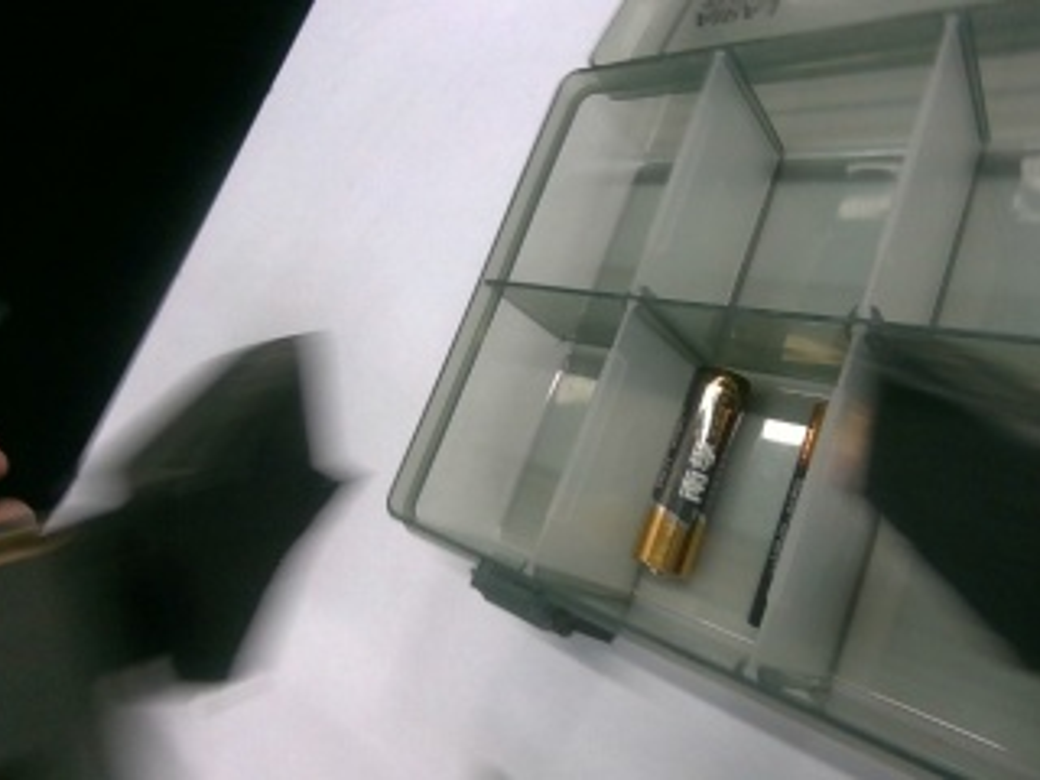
length (the black-and-gold cylindrical battery): 49 mm
the black-and-gold cylindrical battery aperture needed: 13 mm
